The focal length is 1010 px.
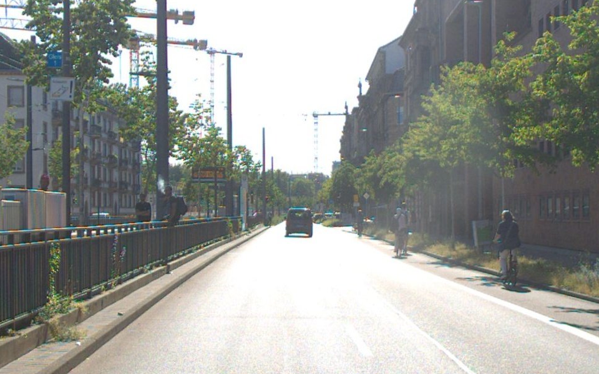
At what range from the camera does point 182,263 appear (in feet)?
85.8

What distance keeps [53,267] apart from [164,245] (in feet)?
37.8

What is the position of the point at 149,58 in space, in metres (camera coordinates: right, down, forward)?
(-4.38, -3.56, 29.34)

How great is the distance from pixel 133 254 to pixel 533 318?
7.20 meters

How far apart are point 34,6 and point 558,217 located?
23.5m

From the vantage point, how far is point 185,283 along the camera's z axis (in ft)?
71.0

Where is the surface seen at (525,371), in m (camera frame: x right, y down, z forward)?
(2.28, 1.78, 10.18)

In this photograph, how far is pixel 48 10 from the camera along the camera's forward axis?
17.0 meters

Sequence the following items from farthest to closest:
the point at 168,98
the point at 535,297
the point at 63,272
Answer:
the point at 168,98 → the point at 535,297 → the point at 63,272

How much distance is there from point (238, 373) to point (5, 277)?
7.85 feet

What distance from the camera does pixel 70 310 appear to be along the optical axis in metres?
12.3

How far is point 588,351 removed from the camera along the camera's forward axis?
465 inches

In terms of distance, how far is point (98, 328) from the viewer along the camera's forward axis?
1231cm

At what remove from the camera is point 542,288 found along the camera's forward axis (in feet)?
73.2

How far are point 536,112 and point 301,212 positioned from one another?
116 ft

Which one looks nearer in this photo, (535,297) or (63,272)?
(63,272)

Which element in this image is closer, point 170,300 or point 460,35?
point 170,300

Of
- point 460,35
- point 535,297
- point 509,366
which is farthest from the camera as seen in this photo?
point 460,35

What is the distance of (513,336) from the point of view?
42.9 ft

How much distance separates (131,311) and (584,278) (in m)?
10.4

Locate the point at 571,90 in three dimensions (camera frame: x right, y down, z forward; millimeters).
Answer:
(5439, -1839, 20289)

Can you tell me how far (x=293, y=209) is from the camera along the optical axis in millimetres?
65784

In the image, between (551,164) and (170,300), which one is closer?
(170,300)
